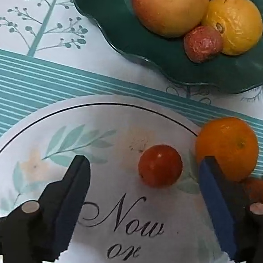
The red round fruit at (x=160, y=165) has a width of 2.8 cm.
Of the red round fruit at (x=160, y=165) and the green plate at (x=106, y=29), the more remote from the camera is the green plate.
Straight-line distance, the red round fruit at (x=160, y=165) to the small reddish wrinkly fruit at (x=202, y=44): 9.5 cm.
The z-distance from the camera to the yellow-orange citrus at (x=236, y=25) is 17.5 cm.
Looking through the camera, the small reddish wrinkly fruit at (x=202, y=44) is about 17.3 cm away.
